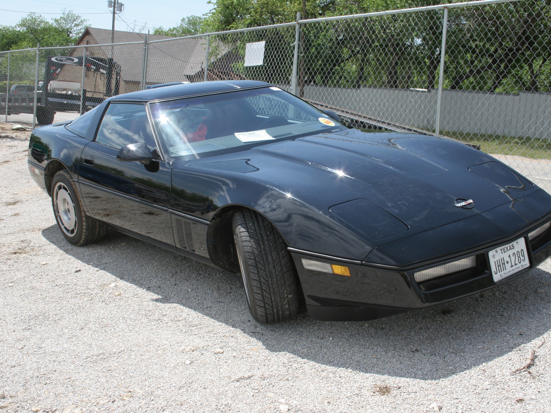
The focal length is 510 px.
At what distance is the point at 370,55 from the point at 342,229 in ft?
46.1

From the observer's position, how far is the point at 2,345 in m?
2.87

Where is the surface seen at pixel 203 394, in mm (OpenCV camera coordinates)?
(-323, 845, 2299)

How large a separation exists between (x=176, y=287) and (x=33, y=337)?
0.96 meters

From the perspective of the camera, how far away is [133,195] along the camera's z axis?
358 centimetres

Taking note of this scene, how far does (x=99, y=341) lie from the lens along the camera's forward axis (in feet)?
9.38

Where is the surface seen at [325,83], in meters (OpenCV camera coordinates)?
(1.30, -3.23, 13.35)

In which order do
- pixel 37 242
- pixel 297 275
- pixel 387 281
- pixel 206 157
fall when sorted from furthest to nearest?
pixel 37 242, pixel 206 157, pixel 297 275, pixel 387 281

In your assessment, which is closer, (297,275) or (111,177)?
(297,275)

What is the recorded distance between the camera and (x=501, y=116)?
16.4 meters

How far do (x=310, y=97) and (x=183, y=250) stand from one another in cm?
984

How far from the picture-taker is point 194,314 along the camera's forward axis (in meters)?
3.15

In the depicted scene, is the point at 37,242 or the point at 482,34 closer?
the point at 37,242

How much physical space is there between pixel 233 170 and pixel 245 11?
26.3 m

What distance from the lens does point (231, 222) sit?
3024 millimetres

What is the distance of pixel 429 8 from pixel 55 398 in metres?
4.63

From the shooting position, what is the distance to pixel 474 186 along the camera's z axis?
2.83 meters

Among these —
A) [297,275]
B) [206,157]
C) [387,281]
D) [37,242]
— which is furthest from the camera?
[37,242]

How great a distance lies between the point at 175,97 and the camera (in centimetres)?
380

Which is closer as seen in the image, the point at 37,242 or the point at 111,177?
the point at 111,177

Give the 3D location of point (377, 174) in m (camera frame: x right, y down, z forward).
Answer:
(0.57, -0.18, 2.83)

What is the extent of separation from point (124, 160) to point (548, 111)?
598 inches

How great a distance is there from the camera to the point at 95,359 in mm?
2666
